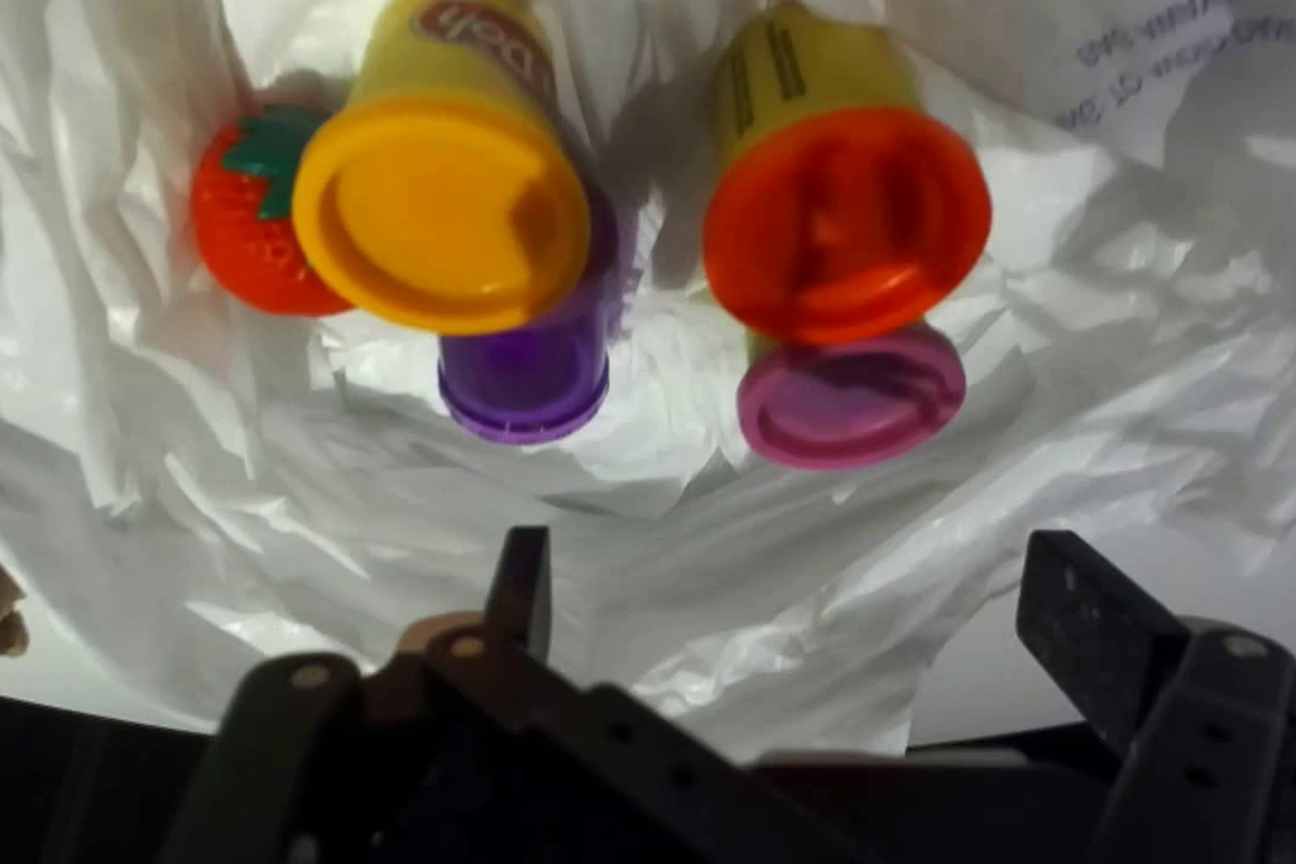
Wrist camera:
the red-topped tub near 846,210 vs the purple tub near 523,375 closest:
the red-topped tub
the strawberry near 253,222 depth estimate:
176 mm
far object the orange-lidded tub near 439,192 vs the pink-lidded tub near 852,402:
the pink-lidded tub
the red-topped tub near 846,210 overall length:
66 mm
